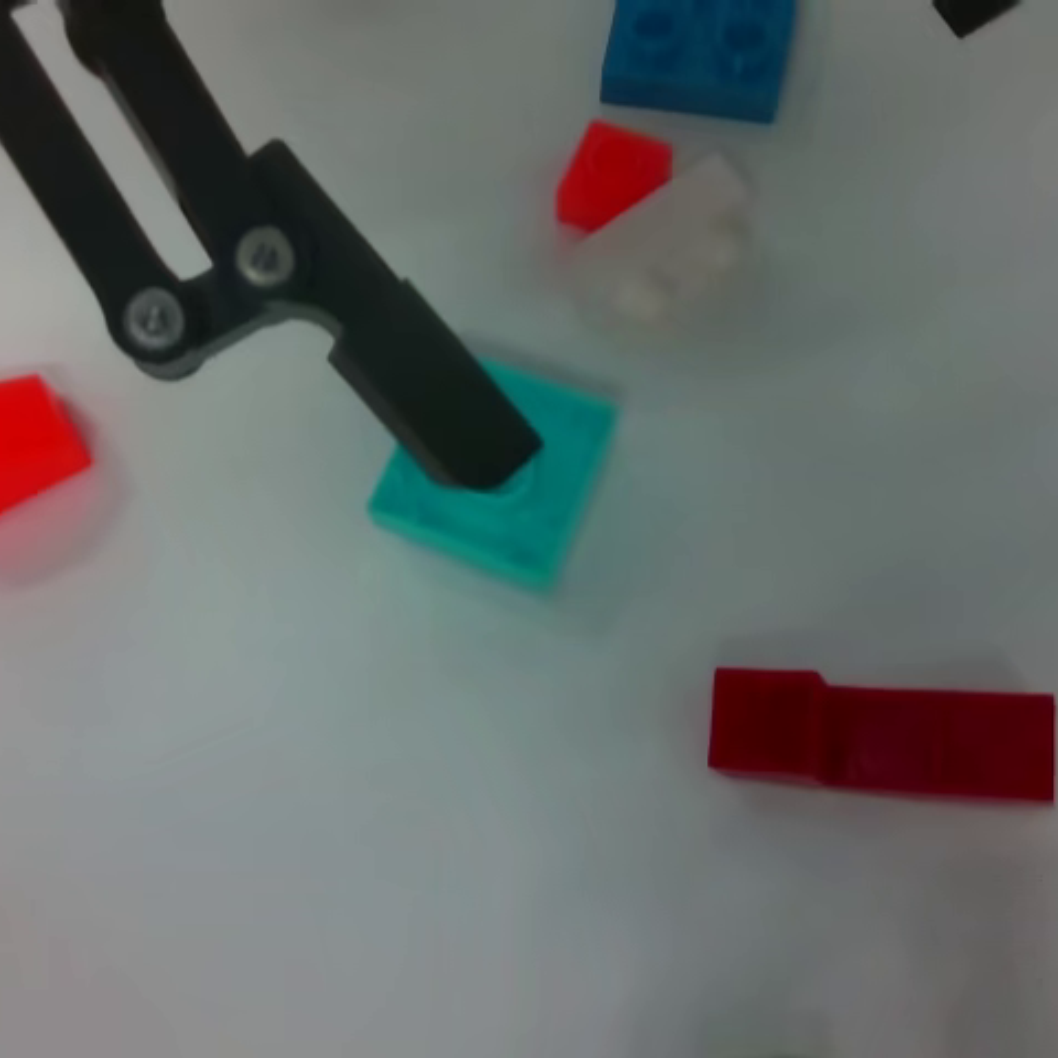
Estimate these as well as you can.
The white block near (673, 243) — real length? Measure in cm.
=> 3.2 cm
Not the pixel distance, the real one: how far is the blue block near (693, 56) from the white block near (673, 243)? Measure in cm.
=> 3.8 cm
